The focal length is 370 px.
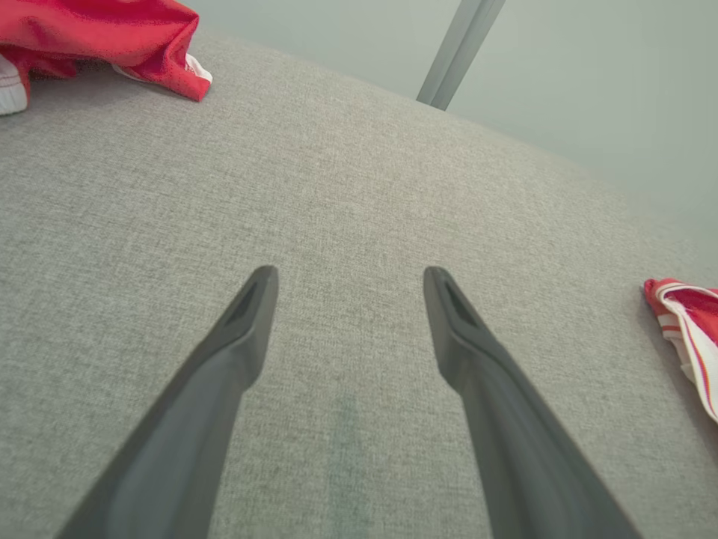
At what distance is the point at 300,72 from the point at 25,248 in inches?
9.73

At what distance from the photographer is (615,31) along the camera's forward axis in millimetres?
629

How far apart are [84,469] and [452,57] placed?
0.75 m

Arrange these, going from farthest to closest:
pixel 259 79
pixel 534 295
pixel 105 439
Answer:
pixel 259 79
pixel 534 295
pixel 105 439

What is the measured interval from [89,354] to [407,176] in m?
0.20

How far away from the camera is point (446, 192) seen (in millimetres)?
255

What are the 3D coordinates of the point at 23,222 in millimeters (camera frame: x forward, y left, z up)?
(134, 133, 18)

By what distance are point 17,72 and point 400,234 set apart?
0.21m

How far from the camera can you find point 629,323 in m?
0.23

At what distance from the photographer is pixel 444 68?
0.67 m

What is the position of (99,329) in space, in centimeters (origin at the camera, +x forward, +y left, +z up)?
(12.4, 9.1, -2.1)

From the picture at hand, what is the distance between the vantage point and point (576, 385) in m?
0.19

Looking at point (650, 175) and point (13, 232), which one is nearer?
point (13, 232)

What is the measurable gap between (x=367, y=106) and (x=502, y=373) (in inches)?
10.81

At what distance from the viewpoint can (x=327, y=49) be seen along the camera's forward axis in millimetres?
627

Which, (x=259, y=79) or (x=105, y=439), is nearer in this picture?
(x=105, y=439)

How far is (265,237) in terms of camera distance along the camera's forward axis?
0.566 ft

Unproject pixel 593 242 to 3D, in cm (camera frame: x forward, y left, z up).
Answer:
(28.5, -17.8, 2.0)

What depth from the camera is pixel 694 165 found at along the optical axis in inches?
33.35

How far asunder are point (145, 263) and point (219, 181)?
0.06 m

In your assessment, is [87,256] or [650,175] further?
[650,175]

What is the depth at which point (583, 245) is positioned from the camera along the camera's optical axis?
0.28m

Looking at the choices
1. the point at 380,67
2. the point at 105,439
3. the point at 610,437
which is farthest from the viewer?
the point at 380,67
